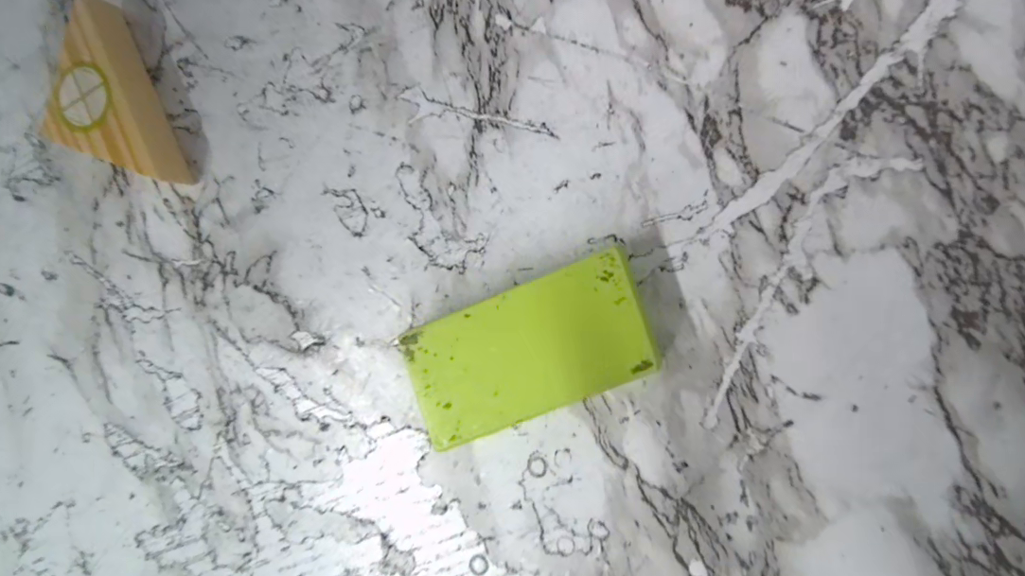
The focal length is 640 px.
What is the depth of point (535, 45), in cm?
16.9
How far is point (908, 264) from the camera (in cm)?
15.4
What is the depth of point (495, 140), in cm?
17.1
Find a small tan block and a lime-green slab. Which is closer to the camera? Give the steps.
Small tan block: at (109, 117), depth ≈ 17.5 cm
Lime-green slab: at (544, 346), depth ≈ 15.4 cm
Comparison: 15.4 < 17.5
Closer: lime-green slab
